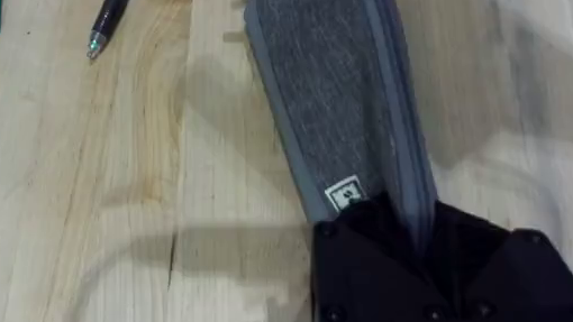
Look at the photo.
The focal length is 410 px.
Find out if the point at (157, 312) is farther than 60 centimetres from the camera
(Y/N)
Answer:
N.
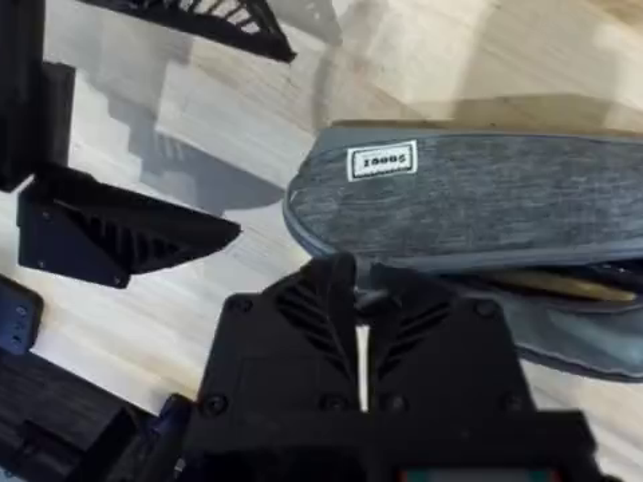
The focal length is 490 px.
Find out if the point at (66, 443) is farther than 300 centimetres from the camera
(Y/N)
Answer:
N.
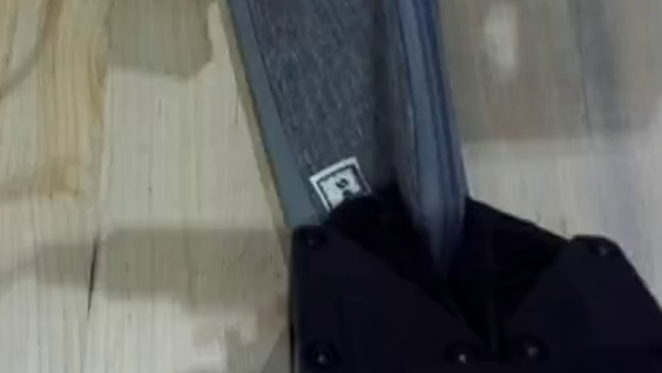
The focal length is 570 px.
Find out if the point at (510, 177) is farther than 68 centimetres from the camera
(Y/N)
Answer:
N.
